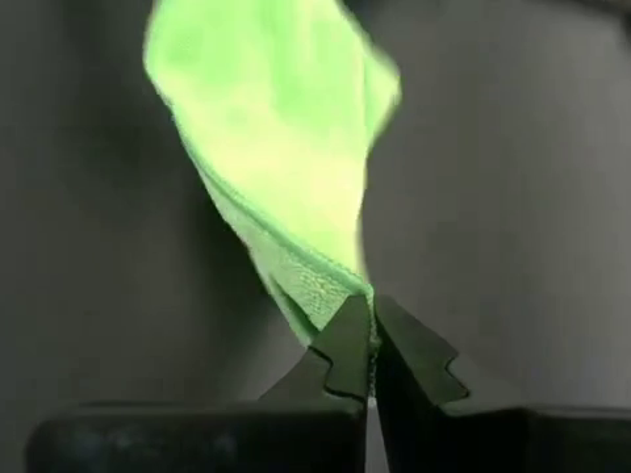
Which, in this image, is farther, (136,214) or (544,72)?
(544,72)

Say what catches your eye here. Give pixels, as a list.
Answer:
- towel [334,292]

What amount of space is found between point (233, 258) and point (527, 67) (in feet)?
1.295

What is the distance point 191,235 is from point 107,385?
0.121m

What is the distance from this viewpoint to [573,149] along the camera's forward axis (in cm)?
45.8

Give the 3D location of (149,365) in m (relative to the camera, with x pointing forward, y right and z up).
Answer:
(0.308, -0.119, -0.093)

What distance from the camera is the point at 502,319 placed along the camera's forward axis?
1.258 feet

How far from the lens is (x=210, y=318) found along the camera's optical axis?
326mm

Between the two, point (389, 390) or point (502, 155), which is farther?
point (502, 155)

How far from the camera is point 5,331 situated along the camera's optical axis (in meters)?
0.293

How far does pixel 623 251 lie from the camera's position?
43.8cm

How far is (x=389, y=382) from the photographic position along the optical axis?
0.083 metres

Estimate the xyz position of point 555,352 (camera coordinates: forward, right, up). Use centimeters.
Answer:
(38.7, 22.5, -10.9)

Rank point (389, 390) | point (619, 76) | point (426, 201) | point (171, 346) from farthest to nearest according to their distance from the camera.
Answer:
point (619, 76) → point (426, 201) → point (171, 346) → point (389, 390)

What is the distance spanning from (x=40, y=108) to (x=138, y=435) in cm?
37.8

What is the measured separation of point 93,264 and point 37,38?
19.3 cm

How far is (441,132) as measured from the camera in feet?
1.380

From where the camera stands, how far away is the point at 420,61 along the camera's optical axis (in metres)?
0.437
